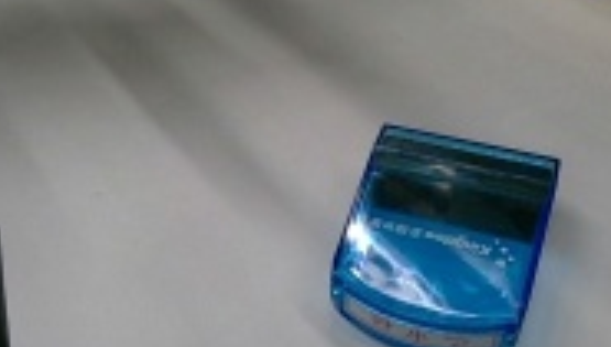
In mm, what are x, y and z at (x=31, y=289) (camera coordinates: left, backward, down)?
(77, -199, 33)

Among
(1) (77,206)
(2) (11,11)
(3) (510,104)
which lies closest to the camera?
(1) (77,206)

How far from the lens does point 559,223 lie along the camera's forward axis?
20.6 centimetres

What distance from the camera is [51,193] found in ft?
0.739

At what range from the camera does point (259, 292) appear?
19.4cm

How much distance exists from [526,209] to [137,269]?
107 millimetres

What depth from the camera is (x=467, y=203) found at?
18.5 cm

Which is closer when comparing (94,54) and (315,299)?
(315,299)

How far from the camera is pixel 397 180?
0.191 meters

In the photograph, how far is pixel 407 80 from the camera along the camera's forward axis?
0.838 ft

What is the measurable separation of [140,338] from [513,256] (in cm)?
9.7

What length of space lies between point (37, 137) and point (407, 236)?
0.449 ft

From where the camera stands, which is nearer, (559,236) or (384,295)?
(384,295)

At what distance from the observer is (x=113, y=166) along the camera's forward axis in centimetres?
23.2

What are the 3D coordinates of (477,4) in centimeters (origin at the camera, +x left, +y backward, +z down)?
(-6.7, -28.6, -6.6)

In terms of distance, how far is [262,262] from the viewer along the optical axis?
0.659 feet

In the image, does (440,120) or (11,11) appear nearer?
(440,120)

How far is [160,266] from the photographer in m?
0.202

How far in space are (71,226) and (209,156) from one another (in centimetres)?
4.9

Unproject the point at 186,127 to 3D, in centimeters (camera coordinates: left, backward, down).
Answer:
(4.0, -24.4, -1.6)

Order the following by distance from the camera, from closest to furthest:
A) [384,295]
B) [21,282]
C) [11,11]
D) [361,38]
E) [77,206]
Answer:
[384,295], [21,282], [77,206], [361,38], [11,11]

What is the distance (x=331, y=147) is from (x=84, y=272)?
0.282ft

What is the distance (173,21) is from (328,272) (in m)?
0.141
